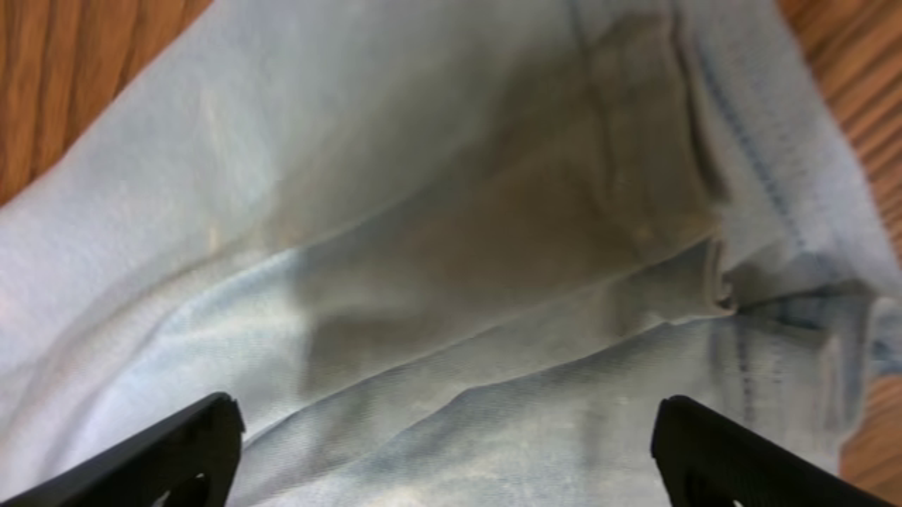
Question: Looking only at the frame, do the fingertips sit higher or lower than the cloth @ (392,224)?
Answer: In the frame, the fingertips appear lower than the cloth @ (392,224).

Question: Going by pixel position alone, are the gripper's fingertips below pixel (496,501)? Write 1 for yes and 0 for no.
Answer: 0.

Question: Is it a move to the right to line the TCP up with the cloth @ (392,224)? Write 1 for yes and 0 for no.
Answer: 0

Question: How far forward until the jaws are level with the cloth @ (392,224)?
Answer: Depth-wise, along the approach, the cloth @ (392,224) lies in front of the fingers by 0.038 m.

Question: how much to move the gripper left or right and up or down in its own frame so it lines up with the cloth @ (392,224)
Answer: The sideways and vertical offset from the gripper's axis to the cloth @ (392,224) is 0.014 m left and 0.028 m up.

